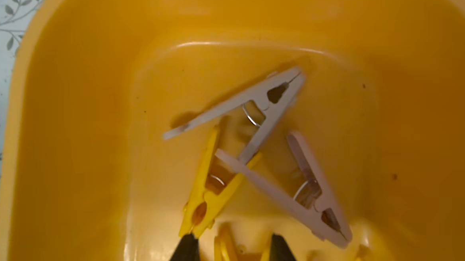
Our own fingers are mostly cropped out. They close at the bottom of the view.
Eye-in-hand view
How far do I need to slide sideways to line up with the yellow clothespin at pixel (208, 200), in mm? Number only. Count left as positive.
=> 13
How far does the TCP still need to travel forward to reach the level of the yellow clothespin at pixel (208, 200), in mm? Number only.
=> 38
